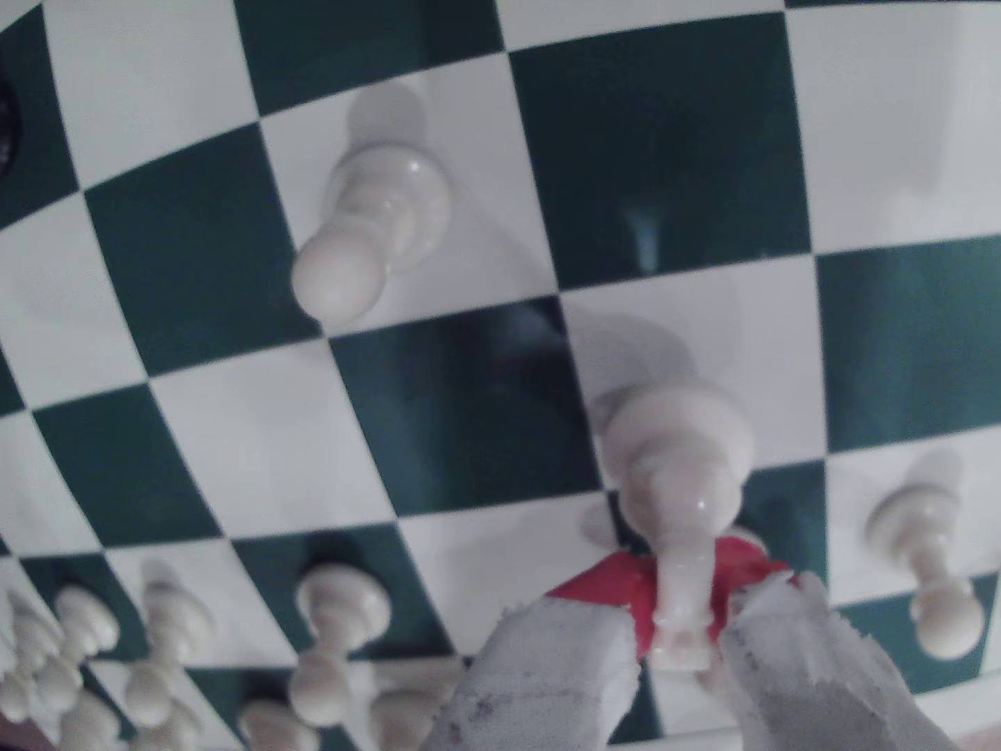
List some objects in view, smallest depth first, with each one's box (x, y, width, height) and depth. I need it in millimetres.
1. white chess pawn: [291, 145, 161, 180], 104 mm
2. white chess pawn: [602, 380, 153, 291], 117 mm
3. white chess pawn: [866, 486, 120, 174], 140 mm
4. white chess pawn: [289, 563, 102, 164], 146 mm
5. white chess pawn: [124, 582, 90, 145], 151 mm
6. white chess pawn: [35, 586, 85, 126], 153 mm

